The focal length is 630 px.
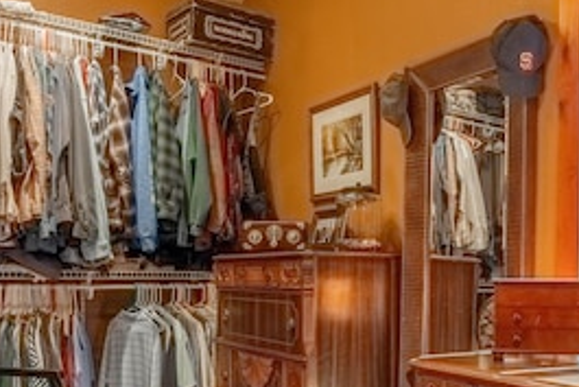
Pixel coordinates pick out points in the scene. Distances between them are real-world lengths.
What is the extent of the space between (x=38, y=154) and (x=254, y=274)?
1067mm

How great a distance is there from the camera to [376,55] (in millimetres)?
2781

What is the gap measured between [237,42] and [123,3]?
69cm

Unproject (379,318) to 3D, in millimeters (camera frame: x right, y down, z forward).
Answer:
(368, 509, 2505)

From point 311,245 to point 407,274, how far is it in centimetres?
49

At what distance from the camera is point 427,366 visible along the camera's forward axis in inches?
61.7

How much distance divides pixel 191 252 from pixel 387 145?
4.56 feet

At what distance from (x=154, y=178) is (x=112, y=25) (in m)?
0.82

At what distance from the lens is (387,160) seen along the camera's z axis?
8.74 ft

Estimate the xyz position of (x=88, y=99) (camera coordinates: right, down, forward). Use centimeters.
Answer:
(-90, -41, 325)

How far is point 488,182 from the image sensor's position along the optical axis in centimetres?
214

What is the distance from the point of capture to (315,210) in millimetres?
3155

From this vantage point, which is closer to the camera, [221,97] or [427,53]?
[427,53]

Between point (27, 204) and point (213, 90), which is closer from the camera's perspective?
point (27, 204)

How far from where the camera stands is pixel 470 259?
2.18 m

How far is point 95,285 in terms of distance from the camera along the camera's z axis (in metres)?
3.40

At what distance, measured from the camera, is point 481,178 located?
218 cm

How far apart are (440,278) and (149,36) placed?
7.34ft

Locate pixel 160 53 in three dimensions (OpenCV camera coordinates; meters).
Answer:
(-0.64, -0.71, 3.67)

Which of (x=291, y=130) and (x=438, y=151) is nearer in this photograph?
(x=438, y=151)

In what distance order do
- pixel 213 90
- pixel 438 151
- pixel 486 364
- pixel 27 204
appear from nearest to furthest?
pixel 486 364
pixel 438 151
pixel 27 204
pixel 213 90

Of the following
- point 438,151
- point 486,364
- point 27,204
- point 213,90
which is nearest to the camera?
point 486,364

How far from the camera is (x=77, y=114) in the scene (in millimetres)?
3160
